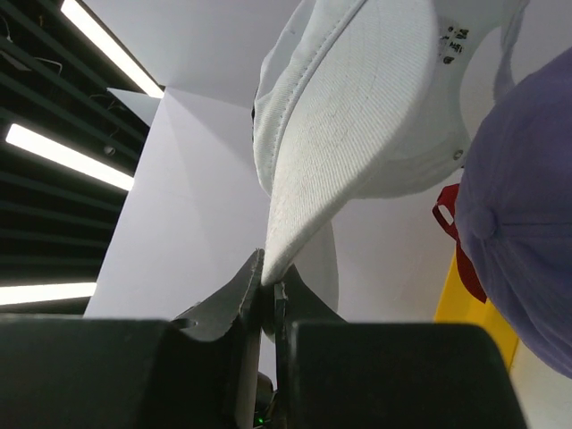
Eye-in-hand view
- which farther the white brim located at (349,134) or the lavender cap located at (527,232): The lavender cap.
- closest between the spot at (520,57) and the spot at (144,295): The spot at (520,57).
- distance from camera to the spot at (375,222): 35.9 in.
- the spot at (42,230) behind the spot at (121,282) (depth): 54.4 in.
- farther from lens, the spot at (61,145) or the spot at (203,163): The spot at (61,145).
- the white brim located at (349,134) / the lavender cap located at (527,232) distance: 3.3 in.
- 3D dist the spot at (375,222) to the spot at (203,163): 20.2 in.
